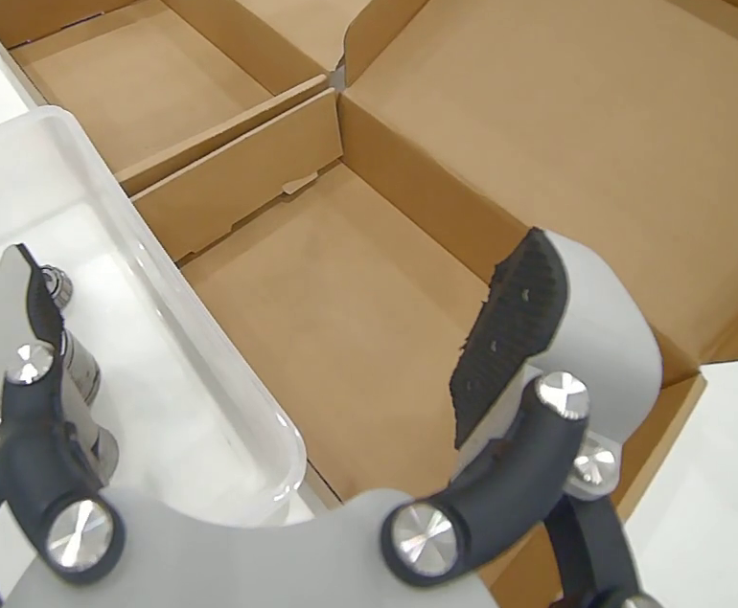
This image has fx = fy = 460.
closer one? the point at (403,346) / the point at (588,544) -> The point at (588,544).
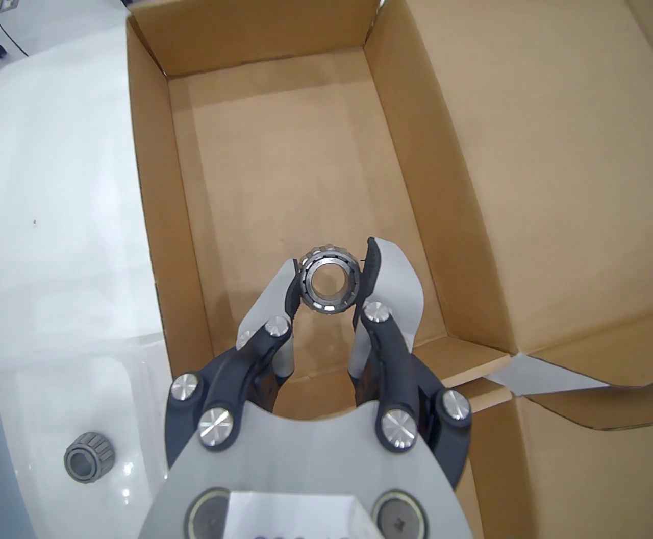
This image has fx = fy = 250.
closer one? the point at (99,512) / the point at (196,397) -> The point at (196,397).
